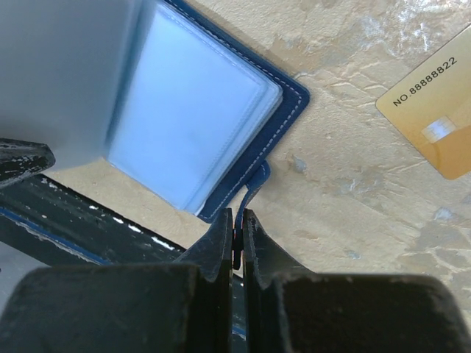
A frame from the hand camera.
Question: With pixel x increasing to the right, is the image centre's x minus the amber credit card at column 427, row 106's x-coordinate positive or negative?
Answer: negative

Question: Which gripper side, left or right, should face the amber credit card at column 427, row 106 for a sideways push, as the camera sees it?
Answer: right

